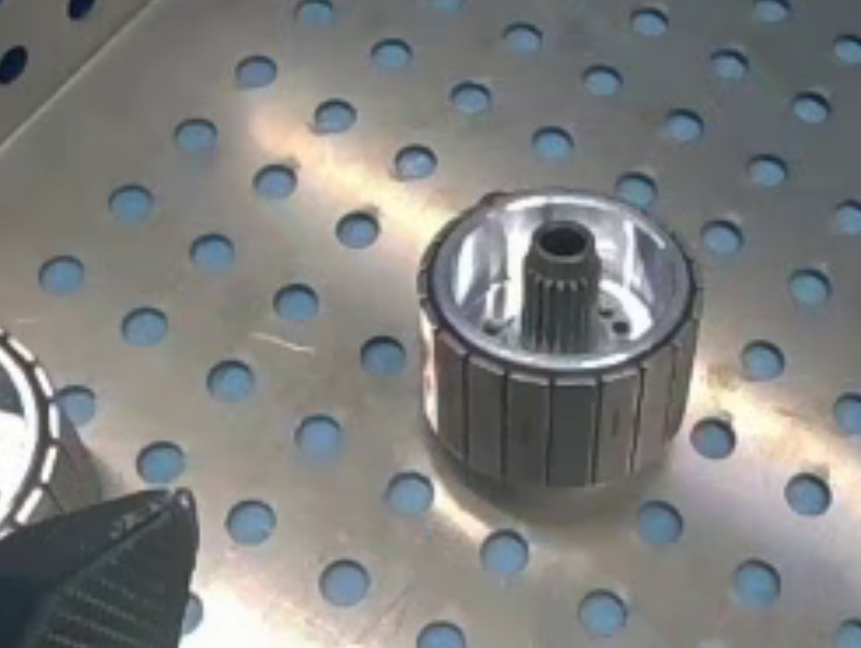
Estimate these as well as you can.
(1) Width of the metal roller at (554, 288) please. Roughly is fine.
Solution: That'd be about 0.04 meters.
